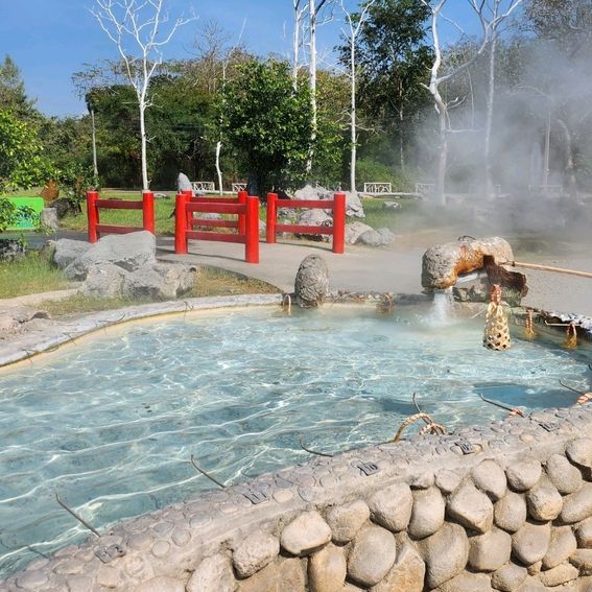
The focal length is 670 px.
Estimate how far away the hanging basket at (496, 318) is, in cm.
400.8
